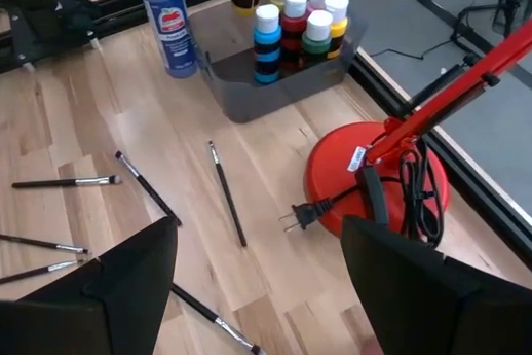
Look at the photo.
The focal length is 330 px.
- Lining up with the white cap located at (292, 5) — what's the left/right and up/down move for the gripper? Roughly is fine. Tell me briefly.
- 0.06 m to the right and 0.10 m up.
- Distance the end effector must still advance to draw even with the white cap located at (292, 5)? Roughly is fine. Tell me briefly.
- Looks like 0.34 m.
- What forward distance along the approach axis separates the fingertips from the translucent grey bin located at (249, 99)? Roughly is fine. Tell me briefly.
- The translucent grey bin located at (249, 99): 0.31 m.
